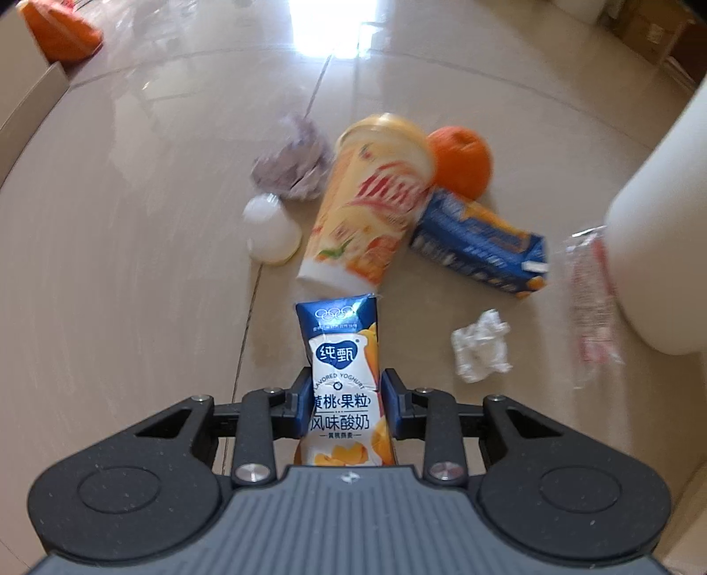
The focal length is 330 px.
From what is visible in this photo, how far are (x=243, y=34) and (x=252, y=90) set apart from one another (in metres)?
0.20

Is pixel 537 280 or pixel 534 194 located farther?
pixel 534 194

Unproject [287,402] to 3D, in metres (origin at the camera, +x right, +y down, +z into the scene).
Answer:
(-0.022, 0.036, 0.104)

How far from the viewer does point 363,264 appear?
22.1 cm

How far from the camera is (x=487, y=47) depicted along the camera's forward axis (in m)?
0.43

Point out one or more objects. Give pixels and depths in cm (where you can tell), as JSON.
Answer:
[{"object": "blue carton", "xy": [479, 241], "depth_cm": 24.3}, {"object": "blue-and-white yoghurt carton", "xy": [342, 367], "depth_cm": 12.8}, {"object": "tall yellow drink cup", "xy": [366, 204], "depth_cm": 22.0}, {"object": "orange bag", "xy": [60, 31]}, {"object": "white lid", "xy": [271, 230], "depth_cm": 24.4}, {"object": "grey crumpled wad", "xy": [293, 161], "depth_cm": 27.1}]

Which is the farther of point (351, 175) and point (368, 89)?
point (368, 89)

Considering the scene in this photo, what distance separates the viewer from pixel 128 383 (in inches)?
9.01

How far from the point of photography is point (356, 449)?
4.44 inches

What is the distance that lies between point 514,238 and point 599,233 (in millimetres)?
148

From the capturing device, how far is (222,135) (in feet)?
1.04

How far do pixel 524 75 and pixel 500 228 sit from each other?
392mm

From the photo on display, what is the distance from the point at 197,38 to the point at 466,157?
53.6 centimetres

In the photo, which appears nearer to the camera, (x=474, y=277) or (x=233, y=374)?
(x=233, y=374)

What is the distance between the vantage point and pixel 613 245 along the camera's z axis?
0.836 ft

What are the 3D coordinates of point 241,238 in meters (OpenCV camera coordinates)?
(-0.099, -0.051, 0.277)

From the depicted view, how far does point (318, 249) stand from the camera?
21.9 cm

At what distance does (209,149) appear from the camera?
31.1cm
